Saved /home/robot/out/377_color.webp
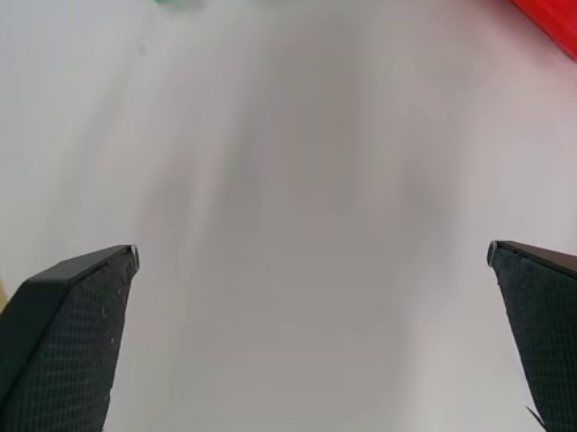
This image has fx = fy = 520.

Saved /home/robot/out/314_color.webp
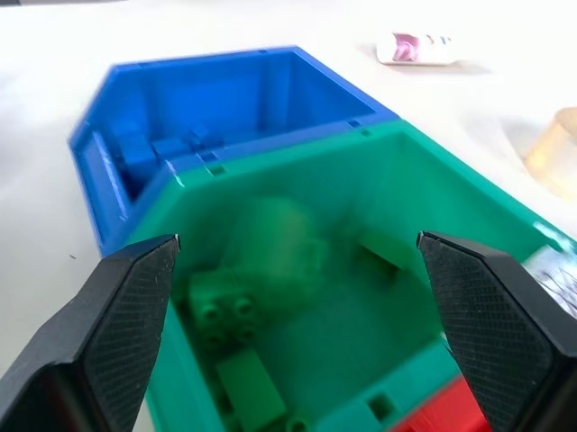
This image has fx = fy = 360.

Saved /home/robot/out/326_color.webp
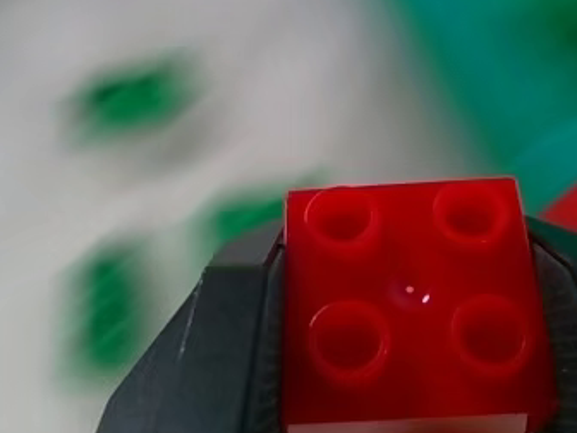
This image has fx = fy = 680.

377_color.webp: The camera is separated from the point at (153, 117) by 22.0 centimeters.
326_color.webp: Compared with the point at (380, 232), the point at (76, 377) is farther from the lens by 10.5 centimeters.
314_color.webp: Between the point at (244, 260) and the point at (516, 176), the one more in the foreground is the point at (244, 260).
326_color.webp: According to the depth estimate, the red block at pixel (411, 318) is 8.0 centimeters from the camera.
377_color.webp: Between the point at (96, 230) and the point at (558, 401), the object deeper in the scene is the point at (96, 230).
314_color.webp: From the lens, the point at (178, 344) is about 12.0 centimeters away.
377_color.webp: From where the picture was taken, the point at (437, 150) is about 20.8 centimeters away.
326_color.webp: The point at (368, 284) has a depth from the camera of 8.3 centimeters.
